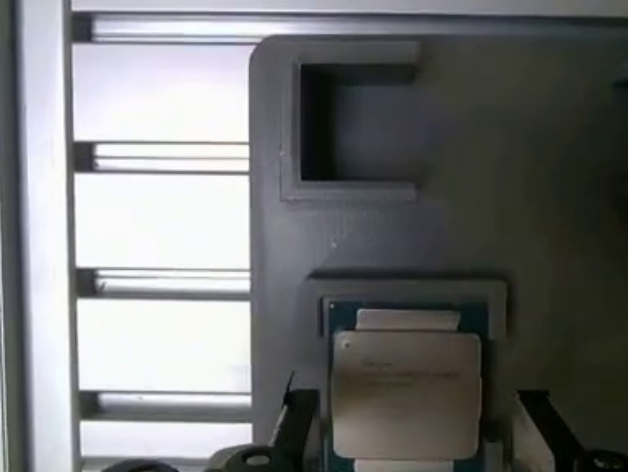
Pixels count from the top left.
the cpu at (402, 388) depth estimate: 7.1 inches
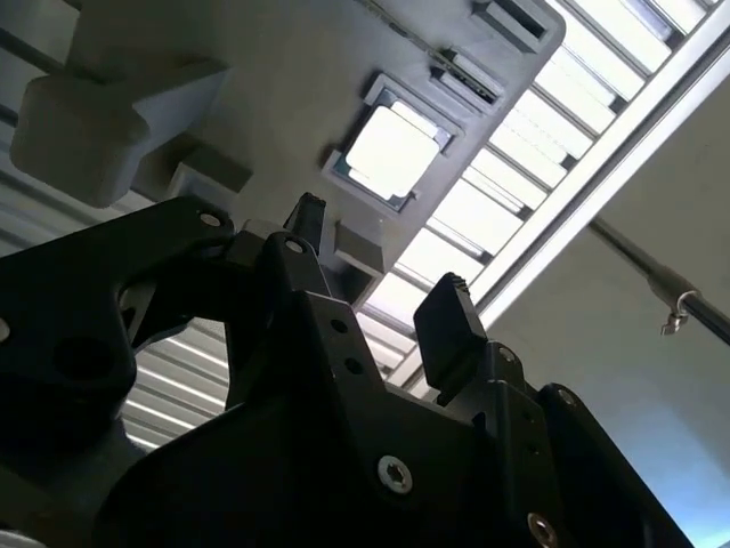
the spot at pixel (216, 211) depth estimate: 4.3 inches
